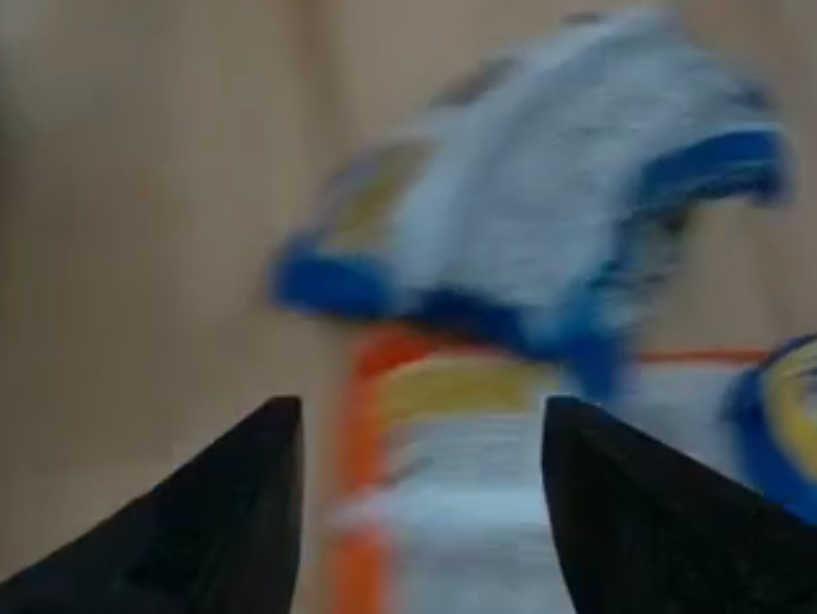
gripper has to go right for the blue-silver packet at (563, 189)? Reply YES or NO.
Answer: YES
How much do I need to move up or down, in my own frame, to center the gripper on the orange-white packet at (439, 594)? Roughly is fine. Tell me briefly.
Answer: Target offset 7 cm down.
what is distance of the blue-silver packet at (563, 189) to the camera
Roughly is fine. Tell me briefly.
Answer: Looks like 20 cm.
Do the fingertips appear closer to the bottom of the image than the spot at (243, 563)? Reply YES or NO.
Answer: NO.
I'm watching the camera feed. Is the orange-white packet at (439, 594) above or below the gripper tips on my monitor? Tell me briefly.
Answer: In the camera image, the orange-white packet at (439, 594) is below the gripper tips.
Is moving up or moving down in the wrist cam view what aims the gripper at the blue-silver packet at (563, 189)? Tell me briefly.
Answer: Should be up.
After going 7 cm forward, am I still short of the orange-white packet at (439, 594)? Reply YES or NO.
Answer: NO
